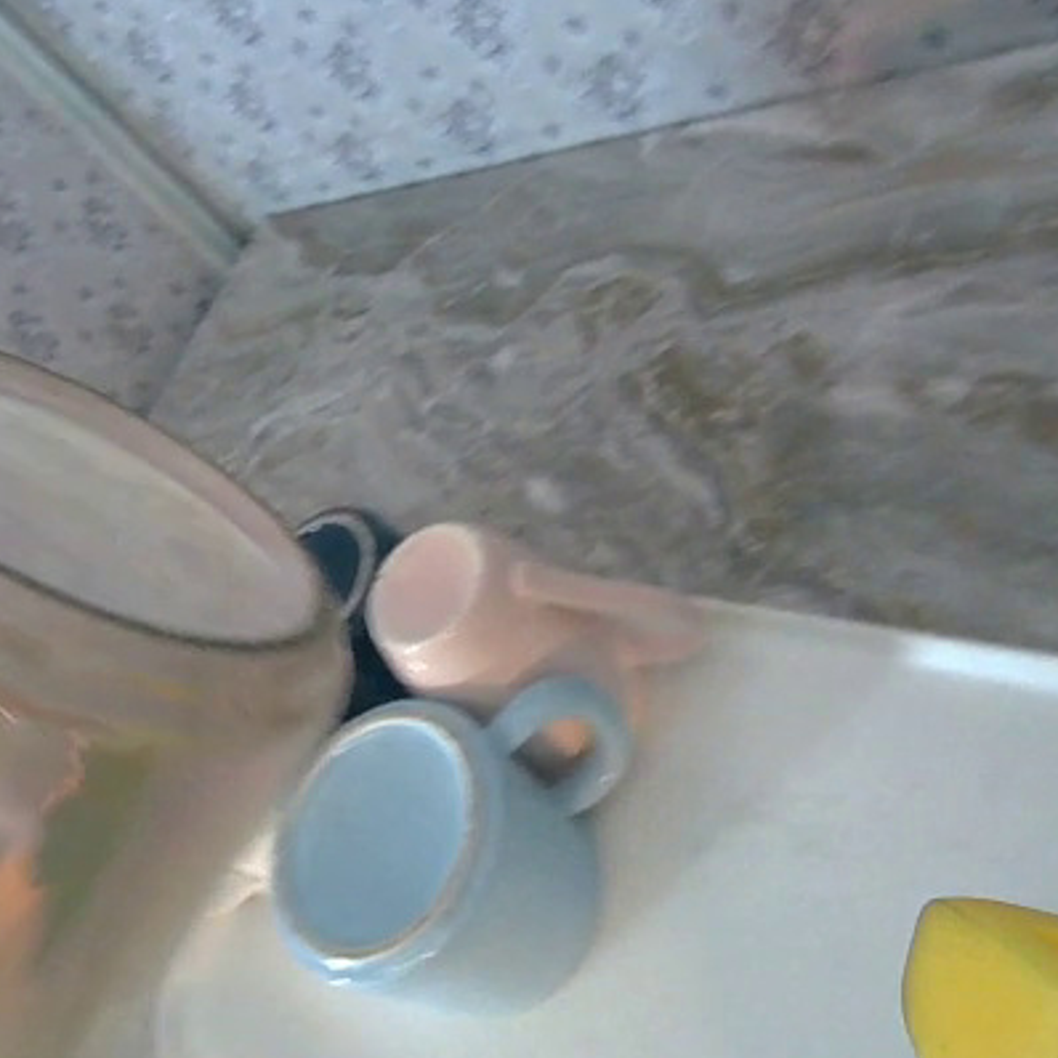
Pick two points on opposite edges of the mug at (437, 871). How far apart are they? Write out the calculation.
Actual size ≈ 9.6 cm
Edge pixels: (411, 998), (470, 718)
Size in the image = √((470 - 411)² + (998 - 718)²) = 286 px
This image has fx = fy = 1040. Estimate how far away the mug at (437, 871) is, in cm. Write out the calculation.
Distance = focal length · actual size / size in the image = 1040 · 9.6 / 286 = 34.9 cm
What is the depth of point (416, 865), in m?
0.345
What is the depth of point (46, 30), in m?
0.786
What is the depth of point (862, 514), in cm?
40.7
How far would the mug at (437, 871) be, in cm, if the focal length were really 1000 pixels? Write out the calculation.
Distance = focal length · actual size / size in the image = 1000 · 9.6 / 286 = 33.6 cm
